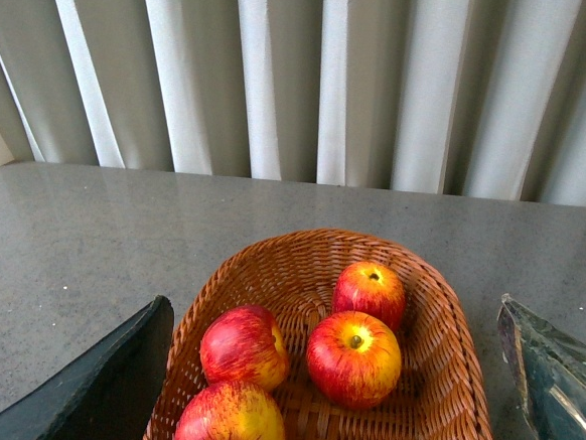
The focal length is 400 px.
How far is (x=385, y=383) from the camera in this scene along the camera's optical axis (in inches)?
11.62

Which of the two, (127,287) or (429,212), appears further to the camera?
(429,212)

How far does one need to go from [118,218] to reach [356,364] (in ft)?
1.55

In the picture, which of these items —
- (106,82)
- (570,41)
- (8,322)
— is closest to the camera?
(8,322)

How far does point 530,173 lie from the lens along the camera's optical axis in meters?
0.66

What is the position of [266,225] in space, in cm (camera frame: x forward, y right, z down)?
(59.9, -3.9, 0.8)

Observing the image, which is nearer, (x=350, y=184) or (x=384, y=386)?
(x=384, y=386)

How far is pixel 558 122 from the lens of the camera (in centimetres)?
62.0

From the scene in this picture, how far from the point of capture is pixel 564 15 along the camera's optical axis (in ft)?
1.68

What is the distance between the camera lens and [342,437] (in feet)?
1.00

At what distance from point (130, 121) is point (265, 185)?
27.1 cm

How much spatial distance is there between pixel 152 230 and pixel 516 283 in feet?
1.62

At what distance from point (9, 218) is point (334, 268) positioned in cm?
52.8

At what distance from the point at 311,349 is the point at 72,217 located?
0.48 metres

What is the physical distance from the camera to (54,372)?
0.38 meters

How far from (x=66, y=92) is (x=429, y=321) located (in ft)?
2.42

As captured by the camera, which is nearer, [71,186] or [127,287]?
[127,287]

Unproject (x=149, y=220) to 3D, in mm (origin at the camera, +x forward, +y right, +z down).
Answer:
(621, -221, 0)

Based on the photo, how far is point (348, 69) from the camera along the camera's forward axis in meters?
0.59

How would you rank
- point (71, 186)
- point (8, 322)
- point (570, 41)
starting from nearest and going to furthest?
1. point (8, 322)
2. point (570, 41)
3. point (71, 186)

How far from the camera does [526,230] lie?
581mm

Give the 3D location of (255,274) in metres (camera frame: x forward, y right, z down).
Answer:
(0.434, -0.041, 0.059)

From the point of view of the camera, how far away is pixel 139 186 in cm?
71.8
